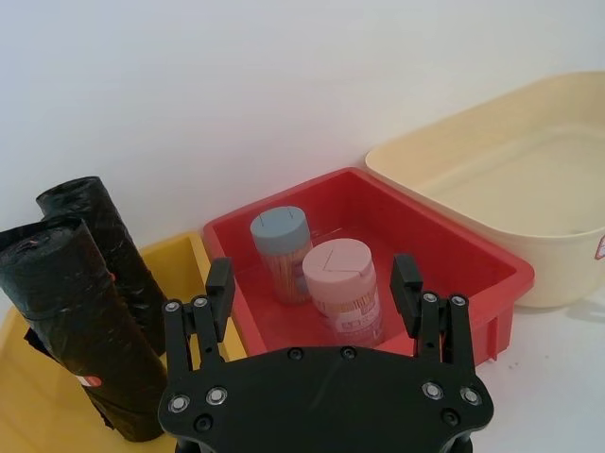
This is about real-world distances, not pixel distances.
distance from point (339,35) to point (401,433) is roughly 379mm
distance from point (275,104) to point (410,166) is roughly 191mm
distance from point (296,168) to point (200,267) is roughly 155mm
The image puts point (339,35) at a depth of 379mm.
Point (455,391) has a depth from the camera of 105mm.
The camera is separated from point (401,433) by 94mm.
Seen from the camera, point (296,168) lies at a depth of 407mm.
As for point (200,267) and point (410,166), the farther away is point (410,166).
